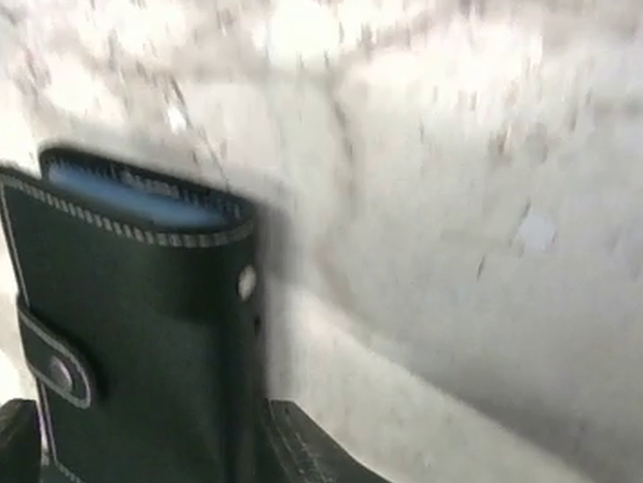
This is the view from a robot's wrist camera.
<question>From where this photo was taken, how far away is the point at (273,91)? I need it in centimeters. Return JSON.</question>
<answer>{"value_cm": 16.0}</answer>
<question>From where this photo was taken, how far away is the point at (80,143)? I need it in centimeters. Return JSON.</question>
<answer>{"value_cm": 20.1}</answer>
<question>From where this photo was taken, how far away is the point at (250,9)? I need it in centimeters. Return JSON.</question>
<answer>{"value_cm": 15.6}</answer>
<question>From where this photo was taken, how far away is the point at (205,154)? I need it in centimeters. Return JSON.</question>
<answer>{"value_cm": 17.7}</answer>
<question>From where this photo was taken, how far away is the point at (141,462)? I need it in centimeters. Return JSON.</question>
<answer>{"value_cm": 20.2}</answer>
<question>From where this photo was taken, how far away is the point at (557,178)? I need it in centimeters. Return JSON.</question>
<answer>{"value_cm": 13.4}</answer>
